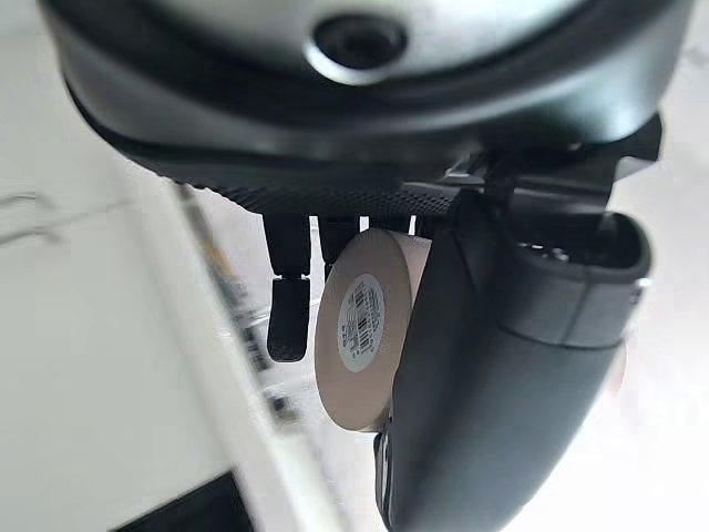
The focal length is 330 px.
- Checking: how far is pixel 390,487 from my camera right now?
- 3.2 inches
- Not the pixel distance, the real one: how far is pixel 390,487 from pixel 105,20?
- 3.8 inches
- Which is at a greater distance from the camera, pixel 294,334 or pixel 515,461?
- pixel 294,334
